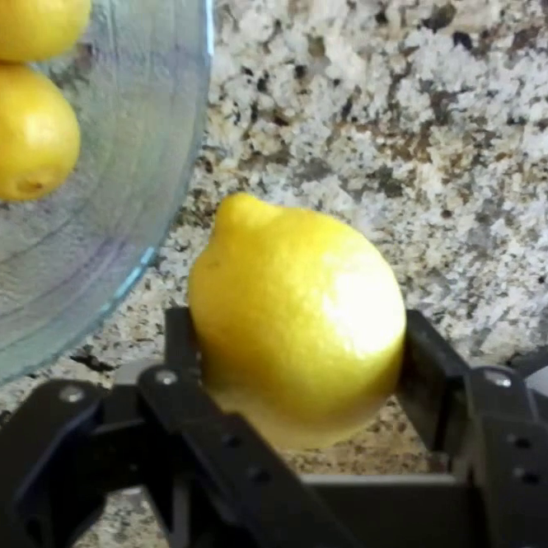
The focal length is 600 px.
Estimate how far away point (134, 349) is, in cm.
37.5
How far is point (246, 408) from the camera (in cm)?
15.5
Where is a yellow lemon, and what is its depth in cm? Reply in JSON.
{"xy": [290, 279], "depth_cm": 14.5}
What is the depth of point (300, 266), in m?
0.146
